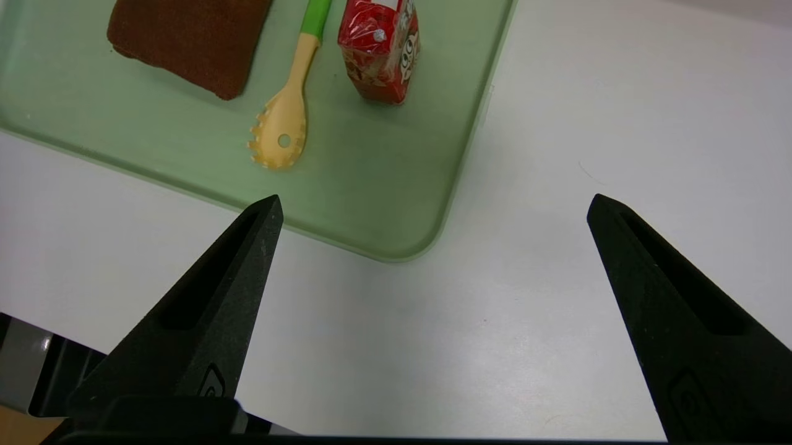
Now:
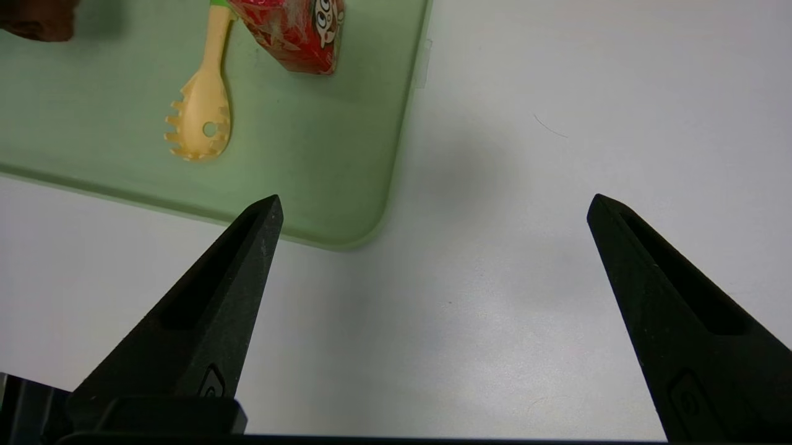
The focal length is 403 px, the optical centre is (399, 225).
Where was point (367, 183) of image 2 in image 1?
[423, 206]
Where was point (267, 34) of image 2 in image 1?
[361, 72]
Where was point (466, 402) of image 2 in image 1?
[492, 411]
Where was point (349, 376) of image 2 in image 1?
[387, 376]
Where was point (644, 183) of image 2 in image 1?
[672, 233]
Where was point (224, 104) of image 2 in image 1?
[303, 121]
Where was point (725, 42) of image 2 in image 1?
[756, 116]
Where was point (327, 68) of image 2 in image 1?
[400, 100]
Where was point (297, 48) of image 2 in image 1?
[383, 85]
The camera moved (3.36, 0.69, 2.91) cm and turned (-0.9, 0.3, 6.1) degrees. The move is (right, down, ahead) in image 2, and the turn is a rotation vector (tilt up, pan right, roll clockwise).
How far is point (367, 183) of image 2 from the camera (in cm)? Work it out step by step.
In image 1: (423, 206)
Lens distortion: small
Without the rotation = (423, 206) rotated by (0.9, -0.3, -6.1) degrees = (418, 197)
Shift in x = 418 - 367 = 51 px
Pixels from centre = 418 - 399 = 19 px
Depth = (focal length · move right - pixels from centre · move ahead) / shift = (403 · 3.36 - 19 · 2.91) / 51 = (1354.08 - 55.29) / 51 = 1298.79 / 51 = 25.5 cm
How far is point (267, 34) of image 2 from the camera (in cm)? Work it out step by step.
In image 1: (361, 72)
Lens distortion: small
Without the rotation = (361, 72) rotated by (0.9, -0.3, -6.1) degrees = (342, 70)
Shift in x = 342 - 267 = 75 px
Pixels from centre = 342 - 399 = -57 px
Depth = (focal length · move right - pixels from centre · move ahead) / shift = (403 · 3.36 - (-57) · 2.91) / 75 = (1354.08 - (-165.87)) / 75 = 1519.95 / 75 = 20.3 cm
